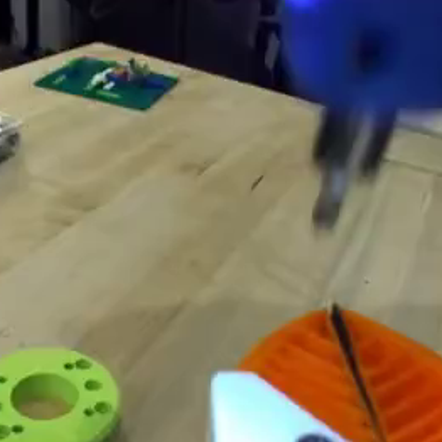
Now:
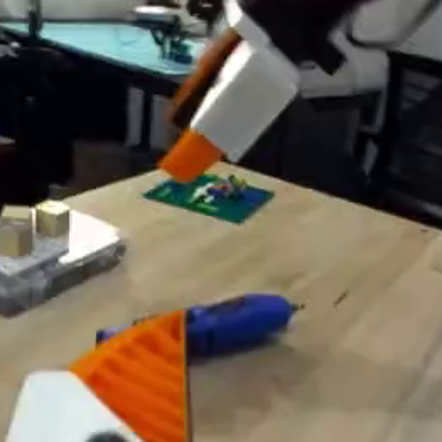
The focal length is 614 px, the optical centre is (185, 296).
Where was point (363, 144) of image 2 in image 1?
[265, 36]
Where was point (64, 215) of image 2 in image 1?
out of view
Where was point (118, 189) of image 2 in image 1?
[6, 78]
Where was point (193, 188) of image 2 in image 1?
[90, 74]
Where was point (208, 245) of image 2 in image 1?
[111, 134]
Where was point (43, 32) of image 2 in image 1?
out of view
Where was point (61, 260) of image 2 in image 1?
out of view
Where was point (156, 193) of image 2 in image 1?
[48, 80]
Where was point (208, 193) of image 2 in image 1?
[107, 79]
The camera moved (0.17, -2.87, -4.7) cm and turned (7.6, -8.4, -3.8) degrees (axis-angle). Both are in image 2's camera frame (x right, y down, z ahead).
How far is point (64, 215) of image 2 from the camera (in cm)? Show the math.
Match in image 1: out of view, so can't triangulate
Depth by eye: about 67.2 cm
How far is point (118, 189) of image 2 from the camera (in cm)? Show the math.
Match in image 1: (6, 78)
Lens distortion: small
With the camera's turn undone = (6, 78) rotated by (-7.6, 8.4, 3.8) degrees = (116, 163)
Disparity in y = 163 - 189 = -26 px
Pixels from centre = 163 - 296 = -133 px
Depth = (focal length * move down - pixels from centre * move ahead) / disparity = (614 * (-2.87) - (-133) * (-4.7)) / (-26) = (-1762.18 - 625.1) / (-26) = -2387.28 / (-26) = 91.8 cm
